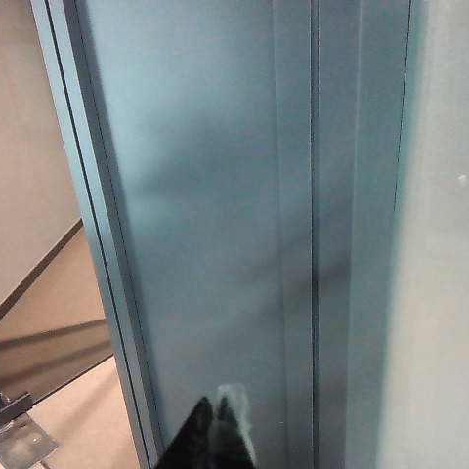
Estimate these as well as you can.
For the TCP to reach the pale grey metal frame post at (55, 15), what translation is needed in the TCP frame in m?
0.167 m to the left, 0.042 m up, 0.346 m forward.
